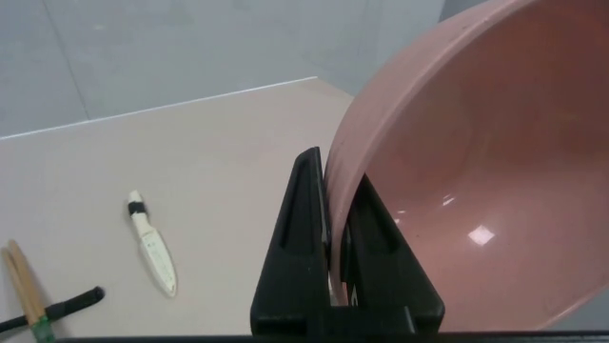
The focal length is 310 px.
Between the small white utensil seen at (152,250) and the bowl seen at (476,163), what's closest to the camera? It's the bowl.
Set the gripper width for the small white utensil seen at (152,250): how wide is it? About 2.9 centimeters across.
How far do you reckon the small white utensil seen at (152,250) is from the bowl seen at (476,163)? It's about 39.1 centimeters.
